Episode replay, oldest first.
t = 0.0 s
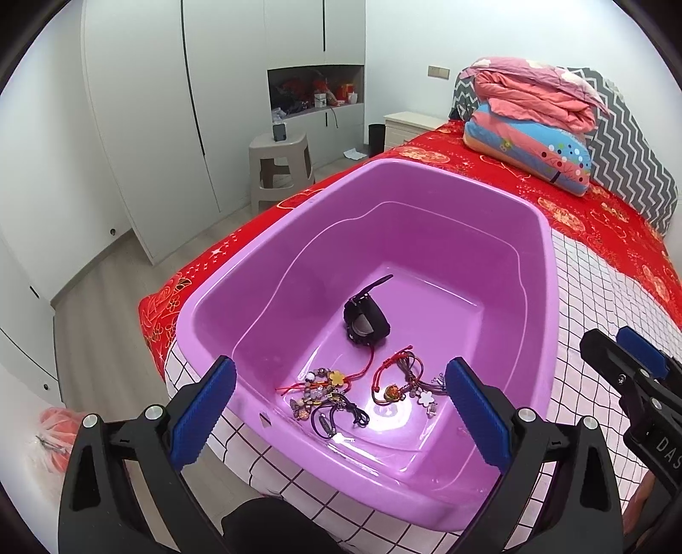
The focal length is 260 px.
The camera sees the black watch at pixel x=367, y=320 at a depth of 319 mm.
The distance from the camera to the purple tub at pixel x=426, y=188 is 338 mm.
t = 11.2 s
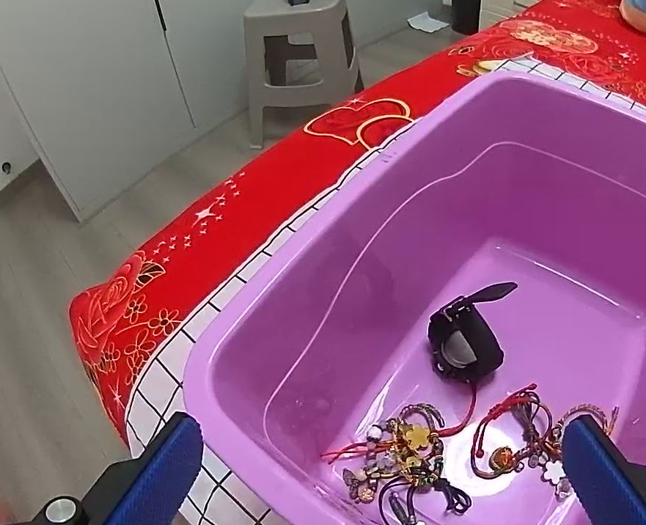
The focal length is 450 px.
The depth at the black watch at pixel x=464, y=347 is 333 mm.
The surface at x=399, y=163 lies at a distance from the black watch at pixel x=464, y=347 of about 155 mm.
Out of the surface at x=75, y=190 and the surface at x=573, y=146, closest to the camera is the surface at x=573, y=146.
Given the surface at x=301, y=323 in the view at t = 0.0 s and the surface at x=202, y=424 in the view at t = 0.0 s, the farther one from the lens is the surface at x=301, y=323 in the view at t = 0.0 s.
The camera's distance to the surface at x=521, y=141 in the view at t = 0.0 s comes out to 761 mm.
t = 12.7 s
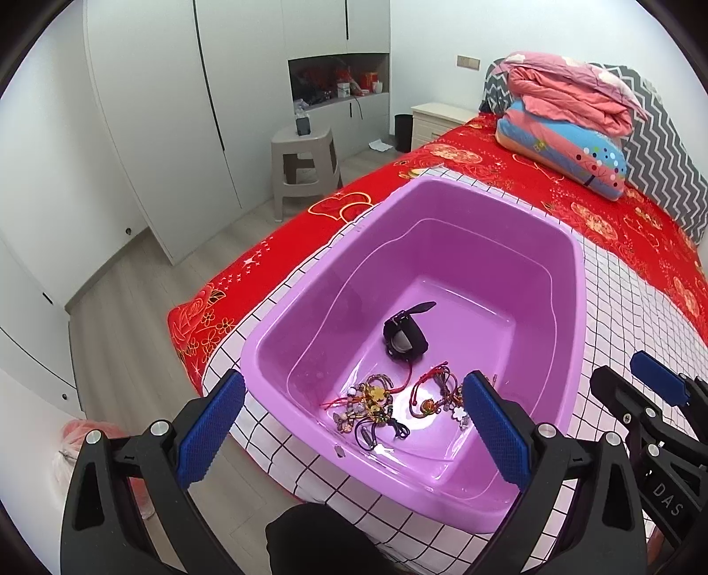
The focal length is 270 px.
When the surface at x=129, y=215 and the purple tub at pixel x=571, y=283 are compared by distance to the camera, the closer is the purple tub at pixel x=571, y=283.
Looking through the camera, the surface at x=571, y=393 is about 151 mm away.
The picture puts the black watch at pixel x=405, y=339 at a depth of 353 mm.
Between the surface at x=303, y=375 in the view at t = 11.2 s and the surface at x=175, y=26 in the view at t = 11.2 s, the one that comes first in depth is the surface at x=303, y=375 in the view at t = 11.2 s.
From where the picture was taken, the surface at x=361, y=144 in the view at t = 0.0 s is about 2216 mm away.
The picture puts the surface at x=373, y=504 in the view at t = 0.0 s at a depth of 87 mm.
